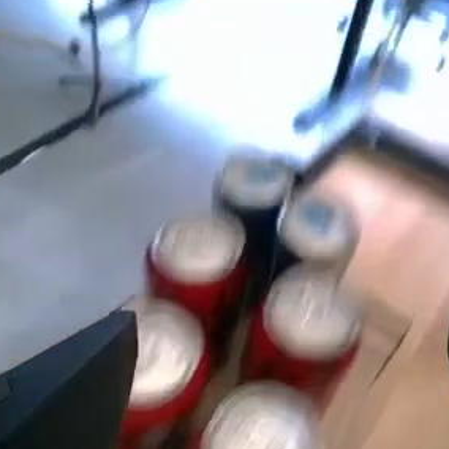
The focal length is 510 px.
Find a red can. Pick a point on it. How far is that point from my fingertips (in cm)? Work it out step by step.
Where the fingertips would meet: at (287, 331), depth ≈ 11.0 cm
Red can: at (195, 263), depth ≈ 29.9 cm
Ahead = object depth - fingertip depth = 29.9 - 11.0 = 18.9 cm
Right of the fingertips ≈ -3.6 cm
Down from the fingertips ≈ -0.7 cm
Straight-line distance = sqrt(ahead^2 + right^2 + down^2) = sqrt(18.9^2 + (-3.6)^2 + (-0.7)^2) = 19.3 cm
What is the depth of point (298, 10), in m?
3.16
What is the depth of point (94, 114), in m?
2.21
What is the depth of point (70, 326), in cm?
150.3
